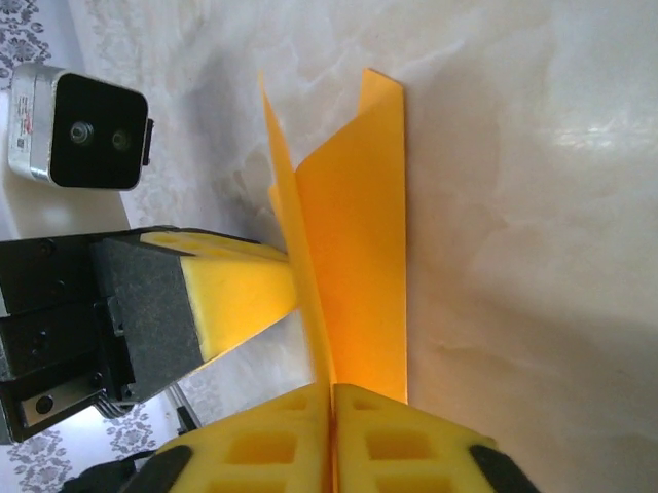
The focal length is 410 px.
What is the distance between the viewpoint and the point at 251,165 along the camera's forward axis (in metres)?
0.17

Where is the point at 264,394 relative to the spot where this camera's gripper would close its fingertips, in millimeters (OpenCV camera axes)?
(-38, 47, 138)

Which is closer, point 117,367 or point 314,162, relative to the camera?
point 314,162

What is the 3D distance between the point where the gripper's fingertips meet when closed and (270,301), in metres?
0.05

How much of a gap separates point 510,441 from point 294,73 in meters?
0.12

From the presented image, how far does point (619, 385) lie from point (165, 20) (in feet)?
0.83

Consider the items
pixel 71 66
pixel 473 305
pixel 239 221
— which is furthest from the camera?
pixel 71 66

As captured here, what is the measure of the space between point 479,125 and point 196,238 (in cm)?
12.2

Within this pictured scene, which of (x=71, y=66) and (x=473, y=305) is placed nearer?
(x=473, y=305)

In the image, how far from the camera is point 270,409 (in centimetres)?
7.7

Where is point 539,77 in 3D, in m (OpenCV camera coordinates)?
(0.034, -0.028, 0.066)

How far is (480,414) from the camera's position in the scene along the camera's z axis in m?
0.10

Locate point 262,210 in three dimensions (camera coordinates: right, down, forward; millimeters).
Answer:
(-28, -17, 170)

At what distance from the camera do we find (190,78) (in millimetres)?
205

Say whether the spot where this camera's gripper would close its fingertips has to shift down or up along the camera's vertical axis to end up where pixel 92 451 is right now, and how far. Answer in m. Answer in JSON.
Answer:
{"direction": "down", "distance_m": 0.306}

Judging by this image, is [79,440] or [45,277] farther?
[79,440]

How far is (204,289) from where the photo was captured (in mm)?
125

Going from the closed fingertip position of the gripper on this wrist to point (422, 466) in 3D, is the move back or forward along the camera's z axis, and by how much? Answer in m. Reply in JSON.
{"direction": "back", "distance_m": 0.035}

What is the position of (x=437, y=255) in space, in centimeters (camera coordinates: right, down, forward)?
(2.5, 0.1, 9.4)

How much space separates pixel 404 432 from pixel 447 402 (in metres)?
0.04

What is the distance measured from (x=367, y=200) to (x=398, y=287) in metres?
0.02

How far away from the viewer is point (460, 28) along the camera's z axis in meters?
0.07

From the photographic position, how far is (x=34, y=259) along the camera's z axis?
0.13m

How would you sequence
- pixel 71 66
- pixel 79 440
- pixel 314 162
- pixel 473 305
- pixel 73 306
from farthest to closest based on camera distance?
pixel 79 440 → pixel 71 66 → pixel 73 306 → pixel 314 162 → pixel 473 305

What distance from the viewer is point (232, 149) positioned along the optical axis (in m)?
0.18

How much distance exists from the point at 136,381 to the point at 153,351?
0.66 inches

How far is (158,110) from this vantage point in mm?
276
